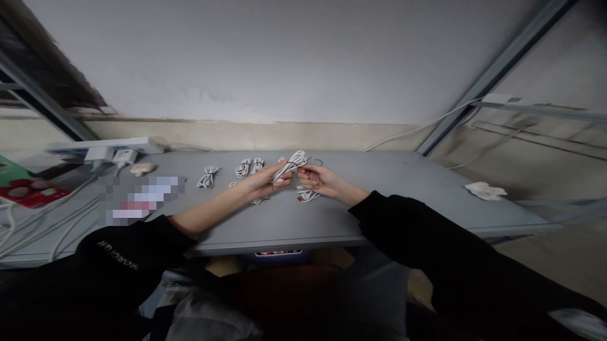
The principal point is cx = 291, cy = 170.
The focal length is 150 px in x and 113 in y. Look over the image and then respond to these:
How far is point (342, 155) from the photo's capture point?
1.759ft

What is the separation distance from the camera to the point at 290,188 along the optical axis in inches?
14.07

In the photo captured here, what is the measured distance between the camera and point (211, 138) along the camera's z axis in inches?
19.37

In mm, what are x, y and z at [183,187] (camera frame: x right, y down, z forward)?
(-254, 52, 353)

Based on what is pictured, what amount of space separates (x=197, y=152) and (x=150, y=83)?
24.9 cm

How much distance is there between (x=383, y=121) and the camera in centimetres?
50.1

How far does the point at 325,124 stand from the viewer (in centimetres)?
49.6

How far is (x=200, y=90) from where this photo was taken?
396 millimetres

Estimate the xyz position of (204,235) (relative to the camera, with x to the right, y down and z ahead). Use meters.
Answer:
(-0.140, 0.137, 0.240)

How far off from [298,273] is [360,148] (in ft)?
2.144

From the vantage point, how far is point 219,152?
0.524 m

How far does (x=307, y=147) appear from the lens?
0.543 m

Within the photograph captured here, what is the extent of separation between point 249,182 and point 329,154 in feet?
1.214

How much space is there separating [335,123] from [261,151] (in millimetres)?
287

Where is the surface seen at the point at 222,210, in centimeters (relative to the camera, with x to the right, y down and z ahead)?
(-11.1, 8.3, 24.0)

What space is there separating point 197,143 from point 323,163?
16.76 inches

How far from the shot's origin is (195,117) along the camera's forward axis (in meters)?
0.445
